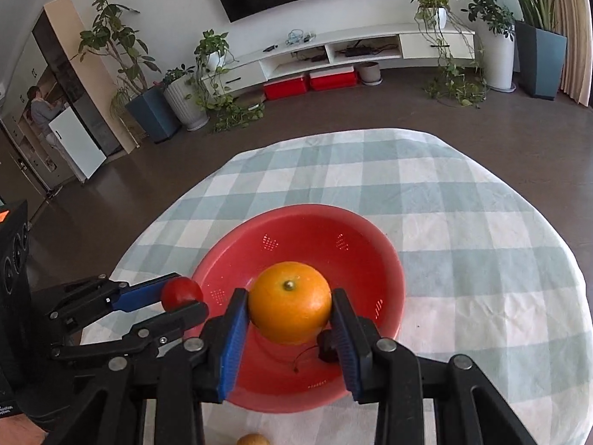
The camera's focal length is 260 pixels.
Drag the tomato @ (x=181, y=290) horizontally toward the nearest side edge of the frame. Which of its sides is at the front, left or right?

left

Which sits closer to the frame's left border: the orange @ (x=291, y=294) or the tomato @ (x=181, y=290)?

the tomato

